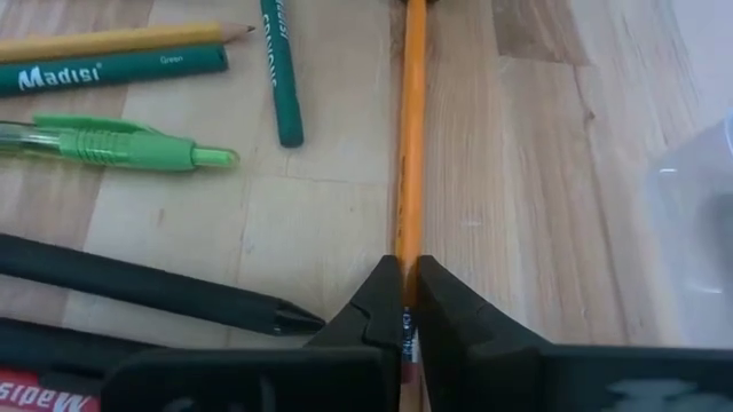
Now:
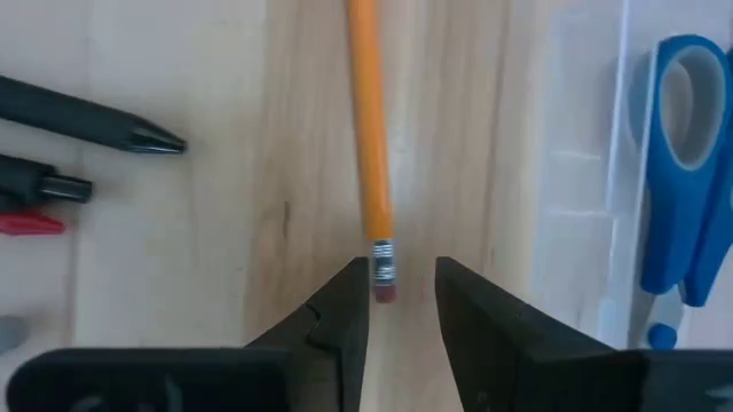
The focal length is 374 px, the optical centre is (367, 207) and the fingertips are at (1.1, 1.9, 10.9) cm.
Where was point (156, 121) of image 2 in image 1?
[296, 303]
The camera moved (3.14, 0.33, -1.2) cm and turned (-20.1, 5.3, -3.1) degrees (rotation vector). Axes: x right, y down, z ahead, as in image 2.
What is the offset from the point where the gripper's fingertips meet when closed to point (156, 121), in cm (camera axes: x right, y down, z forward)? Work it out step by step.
Same point in image 1: (296, 303)
Lens distortion: small
With the camera's turn undone = (296, 303) rotated by (20.1, -5.3, 3.1) degrees = (260, 165)
Shift in x = 260 − 156 = 104 px
Pixels from centre = 260 − 367 = -107 px
Depth = (focal length × move right − pixels from centre × move ahead) ÷ shift = (374 × 3.14 − (-107) × (-1.2)) ÷ 104 = (1174.36 − 128.4) ÷ 104 = 1045.96 ÷ 104 = 10.1 cm
Right of the camera = (x − centre x) × depth ÷ focal length = (156 − 367) × 10.1 ÷ 374 = -5.7 cm
Down from the camera = (y − centre y) × depth ÷ focal length = (121 − 207) × 10.1 ÷ 374 = -2.3 cm
Offset = (right, down, depth) − fingertips = (-5.7, -2.3, 10.1) − (1.1, 1.9, 10.9) = (-6.8, -4.2, -0.8) cm
Between the fingers? no
